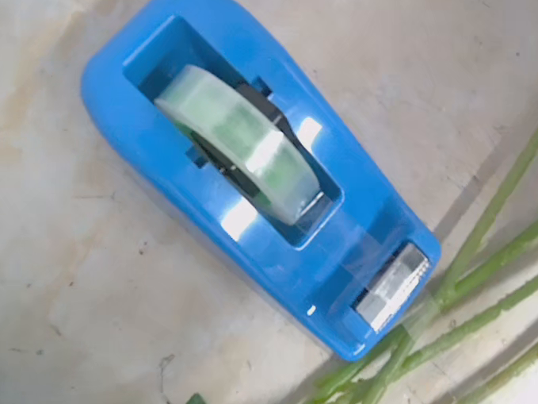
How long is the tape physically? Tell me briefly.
Best guess, 48 mm.
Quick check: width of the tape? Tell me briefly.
roughly 15 mm
